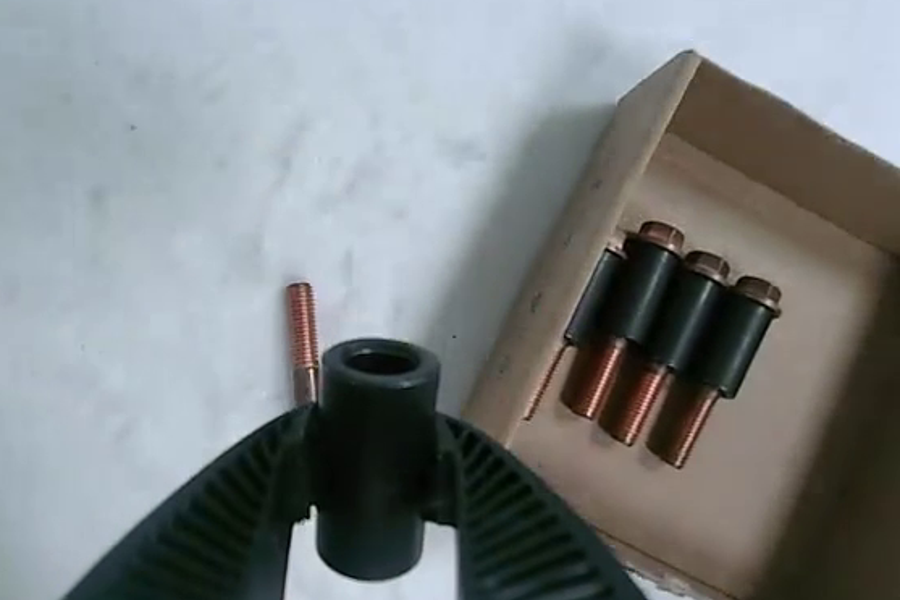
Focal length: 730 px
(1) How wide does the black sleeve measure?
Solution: 2.1 cm
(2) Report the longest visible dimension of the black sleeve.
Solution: 4.2 cm
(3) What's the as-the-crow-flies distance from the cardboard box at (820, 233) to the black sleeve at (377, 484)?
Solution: 23.7 cm
